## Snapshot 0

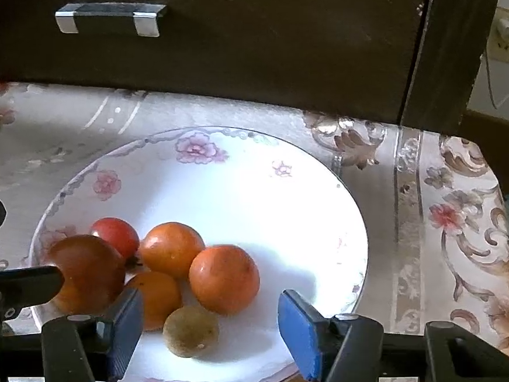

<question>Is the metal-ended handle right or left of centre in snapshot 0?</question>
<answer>left</answer>
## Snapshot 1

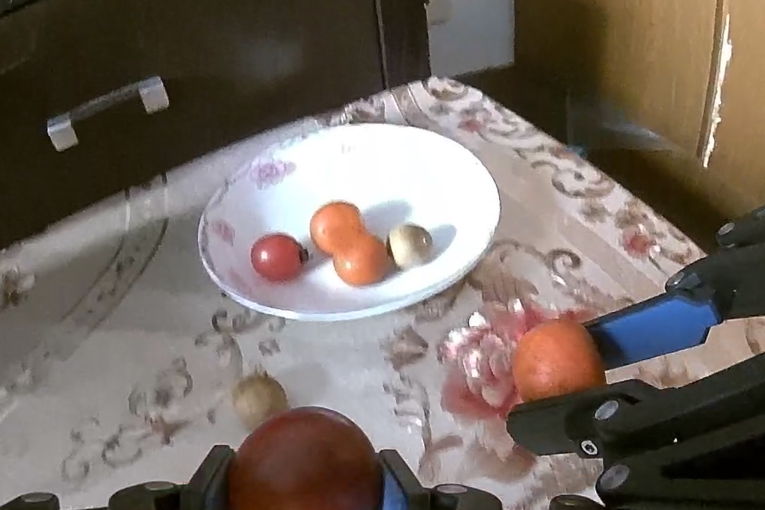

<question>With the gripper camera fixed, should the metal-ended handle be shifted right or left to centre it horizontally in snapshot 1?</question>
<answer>right</answer>
